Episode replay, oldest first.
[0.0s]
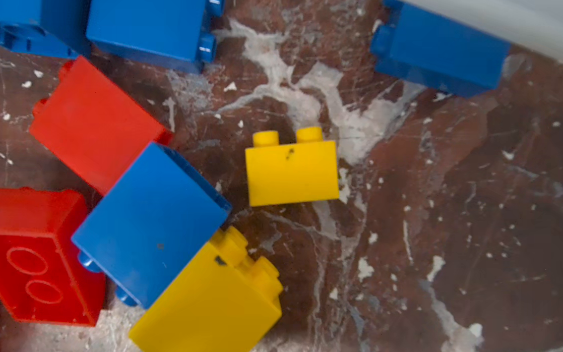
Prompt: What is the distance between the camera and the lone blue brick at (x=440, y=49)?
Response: ~12cm

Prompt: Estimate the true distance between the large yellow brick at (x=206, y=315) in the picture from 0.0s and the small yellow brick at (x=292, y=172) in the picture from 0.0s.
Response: ~5cm

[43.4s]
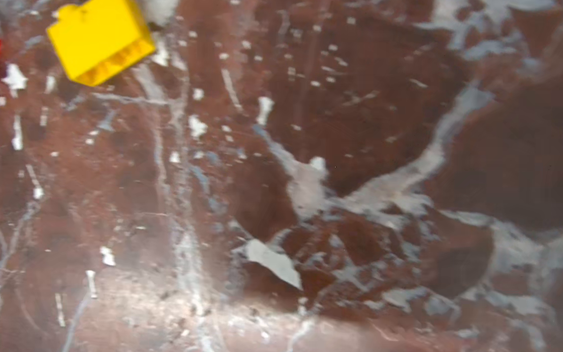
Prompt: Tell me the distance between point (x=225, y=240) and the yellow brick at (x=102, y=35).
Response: ~9cm

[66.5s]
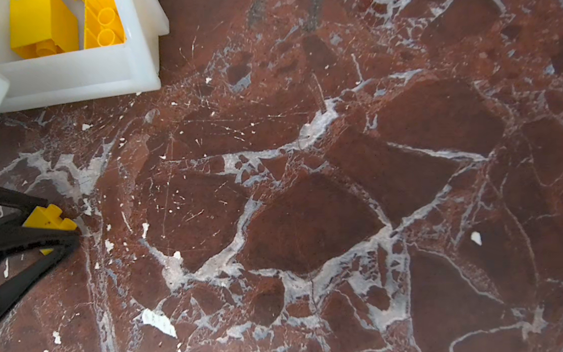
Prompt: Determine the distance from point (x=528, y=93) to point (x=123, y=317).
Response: ~29cm

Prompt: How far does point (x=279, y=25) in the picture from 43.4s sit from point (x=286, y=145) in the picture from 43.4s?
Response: ~4cm

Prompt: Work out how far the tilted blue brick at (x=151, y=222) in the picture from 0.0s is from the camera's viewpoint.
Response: ~10cm

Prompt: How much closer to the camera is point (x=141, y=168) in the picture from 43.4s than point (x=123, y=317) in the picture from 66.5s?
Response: 7cm

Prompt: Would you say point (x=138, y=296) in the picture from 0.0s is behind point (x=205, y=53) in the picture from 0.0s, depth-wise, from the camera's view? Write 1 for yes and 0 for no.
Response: 0

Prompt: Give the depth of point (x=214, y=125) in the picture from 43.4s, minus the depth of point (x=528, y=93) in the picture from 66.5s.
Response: -9cm

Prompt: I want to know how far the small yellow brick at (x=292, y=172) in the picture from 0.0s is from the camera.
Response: ~12cm

